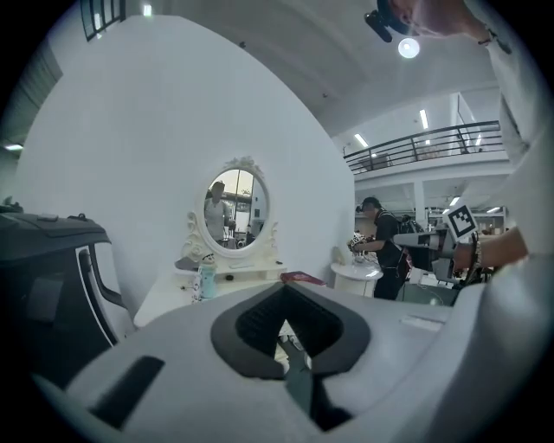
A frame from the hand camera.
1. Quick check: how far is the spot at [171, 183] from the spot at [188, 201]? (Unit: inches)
5.6in
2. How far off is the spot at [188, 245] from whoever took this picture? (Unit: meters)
0.679m
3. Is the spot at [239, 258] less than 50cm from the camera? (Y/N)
N
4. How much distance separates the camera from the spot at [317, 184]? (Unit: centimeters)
130.0cm
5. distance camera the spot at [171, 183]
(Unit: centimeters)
61.8cm
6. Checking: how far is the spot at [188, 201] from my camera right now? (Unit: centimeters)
67.8cm
